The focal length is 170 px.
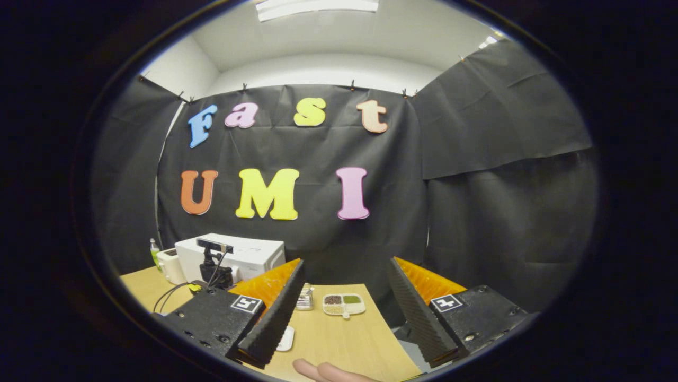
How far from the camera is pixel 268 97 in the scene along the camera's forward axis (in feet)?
2.823

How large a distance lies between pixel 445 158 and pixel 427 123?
0.288 meters

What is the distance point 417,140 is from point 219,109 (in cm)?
134.5

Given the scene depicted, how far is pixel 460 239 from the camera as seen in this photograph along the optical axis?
0.666 m

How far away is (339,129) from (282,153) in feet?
1.157

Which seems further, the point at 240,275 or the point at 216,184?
the point at 216,184

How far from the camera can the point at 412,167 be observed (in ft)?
2.952

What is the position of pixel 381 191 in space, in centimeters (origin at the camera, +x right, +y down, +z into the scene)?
(24.4, -9.8, 90.0)

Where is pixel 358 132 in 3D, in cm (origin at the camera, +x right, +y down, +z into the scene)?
(13.0, -47.3, 88.6)

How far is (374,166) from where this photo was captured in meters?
0.881

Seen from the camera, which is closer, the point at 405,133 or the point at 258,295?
the point at 258,295

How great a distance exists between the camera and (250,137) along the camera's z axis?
0.862m

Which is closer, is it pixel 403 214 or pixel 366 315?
pixel 366 315

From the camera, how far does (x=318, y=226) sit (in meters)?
0.878

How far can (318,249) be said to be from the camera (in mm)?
873

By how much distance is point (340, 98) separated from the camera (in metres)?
0.895

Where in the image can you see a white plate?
(286, 337)

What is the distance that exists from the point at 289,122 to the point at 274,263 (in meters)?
0.844
